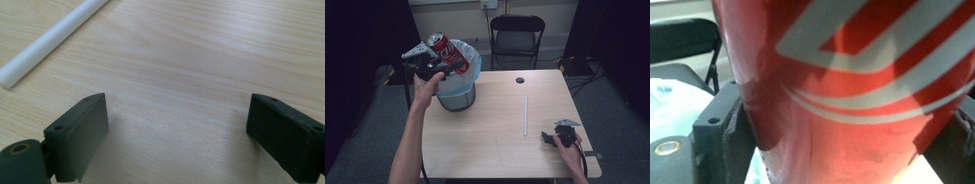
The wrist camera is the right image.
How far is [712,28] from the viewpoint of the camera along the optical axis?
0.956 metres

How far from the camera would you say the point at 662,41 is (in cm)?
84.7

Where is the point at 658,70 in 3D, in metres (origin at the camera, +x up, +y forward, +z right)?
(0.099, 1.204, -0.694)

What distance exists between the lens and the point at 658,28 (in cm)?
80.3

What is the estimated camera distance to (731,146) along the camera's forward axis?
0.072m

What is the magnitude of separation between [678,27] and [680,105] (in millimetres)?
734

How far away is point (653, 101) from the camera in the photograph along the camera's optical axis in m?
0.233

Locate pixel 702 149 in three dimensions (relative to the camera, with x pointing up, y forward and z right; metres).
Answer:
(-0.015, 0.070, -0.028)

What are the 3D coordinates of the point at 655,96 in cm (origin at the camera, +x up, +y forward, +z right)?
(-0.4, 23.2, -13.5)

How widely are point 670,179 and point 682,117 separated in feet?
0.629

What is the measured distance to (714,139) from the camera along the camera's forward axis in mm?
69

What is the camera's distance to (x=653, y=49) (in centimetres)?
85.0

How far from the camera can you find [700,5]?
1.474 m

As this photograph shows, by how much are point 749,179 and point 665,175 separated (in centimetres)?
11.3

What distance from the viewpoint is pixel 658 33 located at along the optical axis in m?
0.816
